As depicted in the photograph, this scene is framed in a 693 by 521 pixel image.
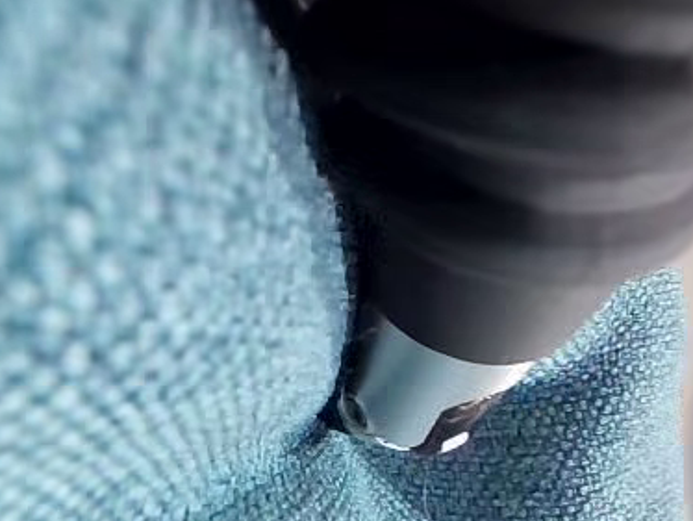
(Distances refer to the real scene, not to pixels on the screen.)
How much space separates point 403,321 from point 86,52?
5.1cm

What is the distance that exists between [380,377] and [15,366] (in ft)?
0.158

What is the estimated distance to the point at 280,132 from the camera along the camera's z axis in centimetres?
6.5

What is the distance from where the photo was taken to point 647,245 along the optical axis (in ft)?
0.224

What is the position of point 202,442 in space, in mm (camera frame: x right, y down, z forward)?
(-17, 22, 66)

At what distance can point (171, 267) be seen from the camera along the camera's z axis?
0.056 m

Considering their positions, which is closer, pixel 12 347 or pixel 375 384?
pixel 12 347

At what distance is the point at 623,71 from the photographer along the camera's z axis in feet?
0.169

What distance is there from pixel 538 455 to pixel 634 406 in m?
0.019

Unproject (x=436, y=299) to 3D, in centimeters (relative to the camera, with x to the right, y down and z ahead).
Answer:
(1.1, 0.5, 7.5)

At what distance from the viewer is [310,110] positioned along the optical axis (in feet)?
0.226

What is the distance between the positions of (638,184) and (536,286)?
0.050ft

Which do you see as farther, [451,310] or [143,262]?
[451,310]

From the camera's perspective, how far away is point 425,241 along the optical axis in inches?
2.66

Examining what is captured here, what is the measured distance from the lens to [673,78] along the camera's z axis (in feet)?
0.170

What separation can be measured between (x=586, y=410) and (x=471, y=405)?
3.1cm

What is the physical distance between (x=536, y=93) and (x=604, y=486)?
0.076m

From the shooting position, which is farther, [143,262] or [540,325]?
[540,325]

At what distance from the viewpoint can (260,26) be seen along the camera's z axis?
6.0 centimetres

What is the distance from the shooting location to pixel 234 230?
0.202 feet

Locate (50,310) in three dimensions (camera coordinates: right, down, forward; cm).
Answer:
(-2.6, 0.4, 4.7)
